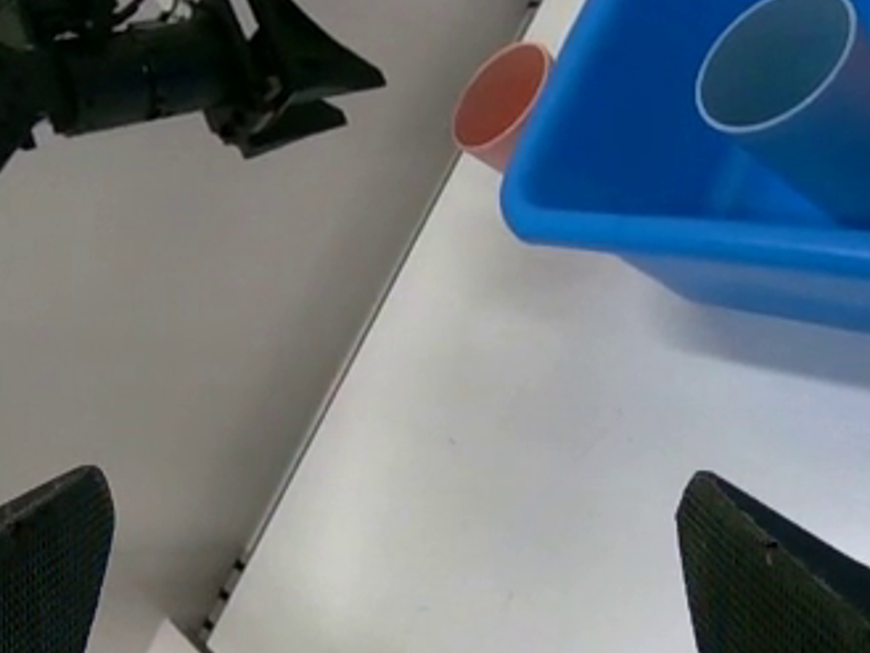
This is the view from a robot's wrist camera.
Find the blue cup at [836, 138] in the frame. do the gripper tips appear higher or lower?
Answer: In the frame, the gripper tips appear lower than the blue cup at [836, 138].
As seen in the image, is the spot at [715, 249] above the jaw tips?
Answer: Yes.
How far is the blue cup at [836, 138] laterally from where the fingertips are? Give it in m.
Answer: Estimate: 0.201 m to the right.
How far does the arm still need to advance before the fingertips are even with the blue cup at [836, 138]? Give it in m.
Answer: I'd say 0.326 m.
